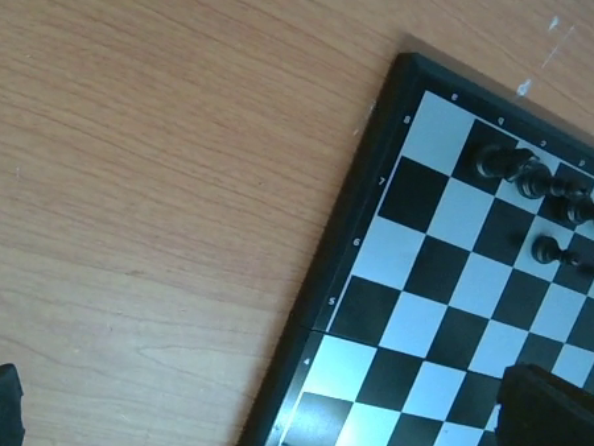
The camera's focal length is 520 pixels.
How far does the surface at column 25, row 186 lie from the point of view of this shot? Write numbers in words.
Twenty-one centimetres.
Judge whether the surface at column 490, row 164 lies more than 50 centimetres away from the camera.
No.
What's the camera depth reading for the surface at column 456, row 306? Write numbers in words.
Twenty-nine centimetres.
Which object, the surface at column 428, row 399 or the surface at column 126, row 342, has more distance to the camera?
The surface at column 428, row 399.
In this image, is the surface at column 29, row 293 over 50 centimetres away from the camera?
No.
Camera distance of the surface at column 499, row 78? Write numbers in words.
Twenty-eight centimetres.
